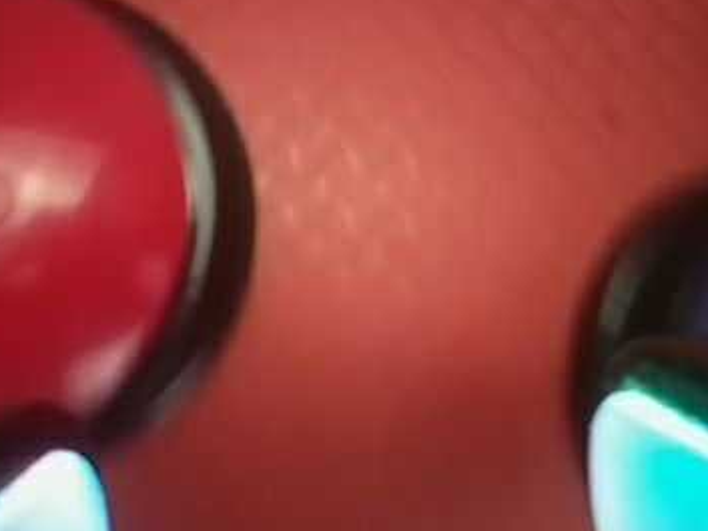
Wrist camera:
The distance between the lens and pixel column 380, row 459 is 12.8cm.
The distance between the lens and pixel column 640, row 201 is 13.6cm.
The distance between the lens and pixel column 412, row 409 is 12.9cm.
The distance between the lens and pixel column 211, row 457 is 12.4cm.
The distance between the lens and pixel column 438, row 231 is 13.1cm.
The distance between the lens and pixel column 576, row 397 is 13.3cm.
